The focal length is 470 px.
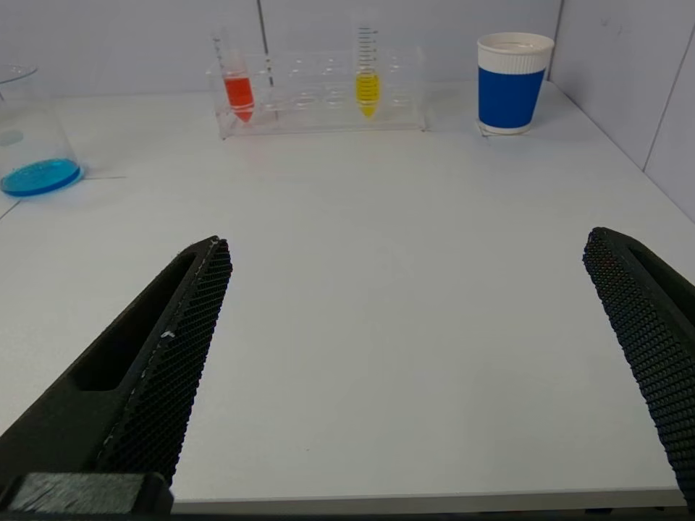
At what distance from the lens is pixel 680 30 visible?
37.6 cm

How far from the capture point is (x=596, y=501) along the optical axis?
8.05 inches

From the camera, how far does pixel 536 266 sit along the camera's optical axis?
0.333 m

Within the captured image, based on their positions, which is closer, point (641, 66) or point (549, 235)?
point (549, 235)

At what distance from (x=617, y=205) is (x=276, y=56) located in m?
0.471

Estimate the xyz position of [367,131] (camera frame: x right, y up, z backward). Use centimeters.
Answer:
(2.3, 14.7, -53.9)

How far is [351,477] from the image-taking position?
0.717ft

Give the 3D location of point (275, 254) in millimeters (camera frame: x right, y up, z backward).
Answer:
(-55, 5, -365)

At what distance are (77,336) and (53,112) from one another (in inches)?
10.21

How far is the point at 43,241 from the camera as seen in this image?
0.401 meters

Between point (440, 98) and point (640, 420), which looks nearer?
point (640, 420)

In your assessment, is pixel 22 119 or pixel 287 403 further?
pixel 22 119

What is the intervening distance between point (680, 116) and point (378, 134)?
0.944 feet

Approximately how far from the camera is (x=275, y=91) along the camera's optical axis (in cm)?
55.8

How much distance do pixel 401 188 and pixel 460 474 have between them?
0.898ft

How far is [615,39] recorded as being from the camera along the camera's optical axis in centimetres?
47.9

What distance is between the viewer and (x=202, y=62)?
0.674 metres
